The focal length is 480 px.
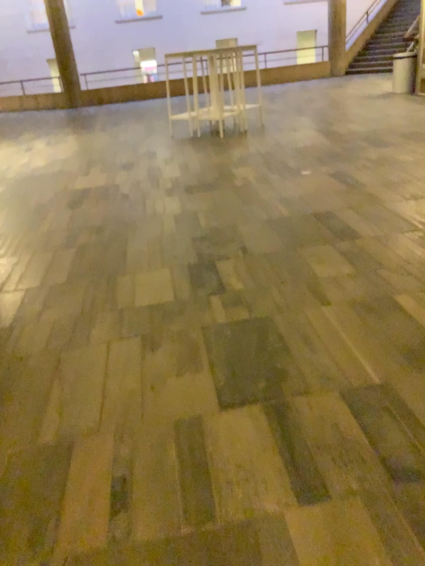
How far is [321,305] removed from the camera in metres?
2.34

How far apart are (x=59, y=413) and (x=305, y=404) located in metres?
0.92

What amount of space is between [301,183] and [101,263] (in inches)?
83.8

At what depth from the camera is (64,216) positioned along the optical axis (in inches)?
161

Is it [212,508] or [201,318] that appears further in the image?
[201,318]

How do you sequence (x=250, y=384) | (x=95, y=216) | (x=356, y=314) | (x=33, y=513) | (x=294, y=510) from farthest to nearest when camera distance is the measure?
1. (x=95, y=216)
2. (x=356, y=314)
3. (x=250, y=384)
4. (x=33, y=513)
5. (x=294, y=510)

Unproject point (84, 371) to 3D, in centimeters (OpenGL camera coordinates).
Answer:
(-55, -41, -204)

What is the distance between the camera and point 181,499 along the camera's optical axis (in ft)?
4.60

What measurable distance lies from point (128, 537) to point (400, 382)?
109cm

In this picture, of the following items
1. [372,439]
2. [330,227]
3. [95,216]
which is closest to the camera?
[372,439]

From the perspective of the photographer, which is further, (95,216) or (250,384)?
(95,216)

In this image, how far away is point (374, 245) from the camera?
2920 mm

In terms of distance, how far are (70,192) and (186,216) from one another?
64.5 inches

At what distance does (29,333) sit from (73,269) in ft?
2.44

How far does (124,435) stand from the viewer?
167 centimetres

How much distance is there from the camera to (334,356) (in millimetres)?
1955

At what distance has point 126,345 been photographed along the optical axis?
219cm

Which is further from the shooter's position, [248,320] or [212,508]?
[248,320]

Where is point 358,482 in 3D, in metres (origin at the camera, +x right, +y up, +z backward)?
(0.43, -0.60, -1.39)

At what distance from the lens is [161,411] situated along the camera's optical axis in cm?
176

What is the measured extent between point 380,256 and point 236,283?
0.86m

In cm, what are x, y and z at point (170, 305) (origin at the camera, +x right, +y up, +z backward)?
(-22, -15, -251)

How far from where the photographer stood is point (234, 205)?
3.97m
